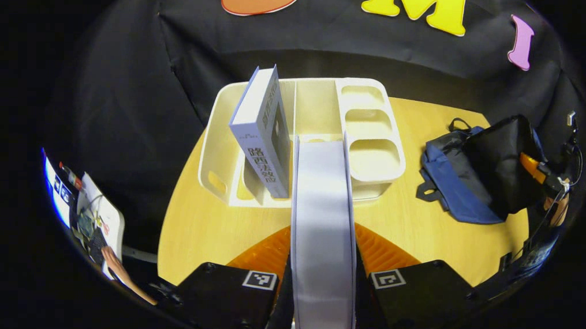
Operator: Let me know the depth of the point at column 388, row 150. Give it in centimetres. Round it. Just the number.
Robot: 28
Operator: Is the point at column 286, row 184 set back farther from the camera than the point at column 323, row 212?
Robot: Yes.
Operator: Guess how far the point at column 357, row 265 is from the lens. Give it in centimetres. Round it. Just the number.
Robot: 8
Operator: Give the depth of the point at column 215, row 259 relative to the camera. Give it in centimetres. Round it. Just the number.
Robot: 33
